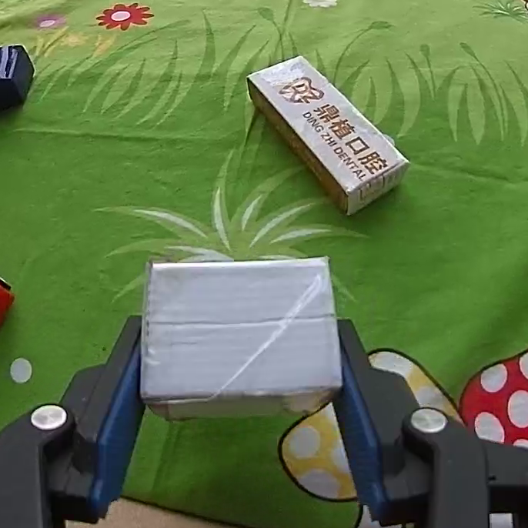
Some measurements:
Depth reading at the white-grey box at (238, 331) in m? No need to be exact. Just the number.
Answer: 0.10
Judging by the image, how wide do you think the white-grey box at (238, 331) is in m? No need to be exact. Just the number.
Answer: 0.04
